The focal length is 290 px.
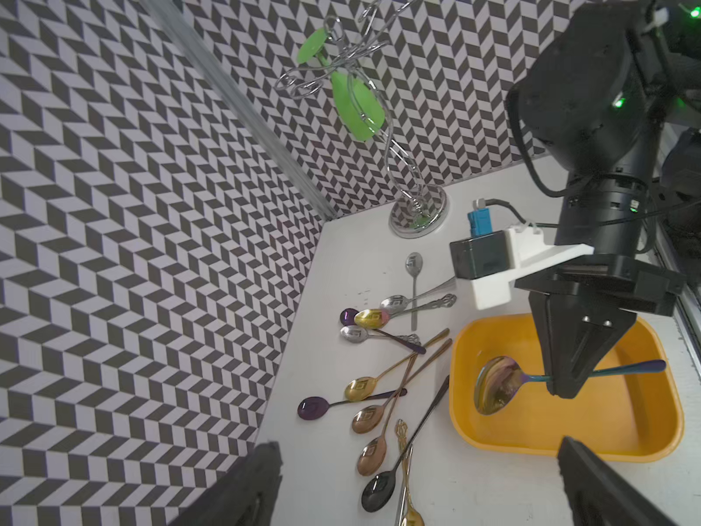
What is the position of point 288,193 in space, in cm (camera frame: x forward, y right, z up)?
(81.5, -15.2, 16.6)

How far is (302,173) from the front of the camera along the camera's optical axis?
82.6 cm

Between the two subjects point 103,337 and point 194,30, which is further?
point 194,30

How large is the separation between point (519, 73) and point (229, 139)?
61.3cm

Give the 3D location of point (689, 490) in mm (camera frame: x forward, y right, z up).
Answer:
(237, 351, -222)

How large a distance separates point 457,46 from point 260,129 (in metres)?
0.467

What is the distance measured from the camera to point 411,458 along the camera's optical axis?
412 millimetres

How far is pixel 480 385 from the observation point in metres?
0.214

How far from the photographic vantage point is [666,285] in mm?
166

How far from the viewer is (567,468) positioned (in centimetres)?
7.2

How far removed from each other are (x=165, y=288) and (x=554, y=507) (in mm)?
629

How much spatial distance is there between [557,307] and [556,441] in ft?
0.792

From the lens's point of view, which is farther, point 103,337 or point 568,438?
point 103,337

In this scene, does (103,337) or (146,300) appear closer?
(103,337)

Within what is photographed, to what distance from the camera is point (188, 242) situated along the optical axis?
0.591 meters

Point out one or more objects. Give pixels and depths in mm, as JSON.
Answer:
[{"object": "spoon", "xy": [497, 385], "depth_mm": 208}]

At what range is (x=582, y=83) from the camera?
0.149 m

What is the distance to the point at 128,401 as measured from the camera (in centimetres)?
47.2
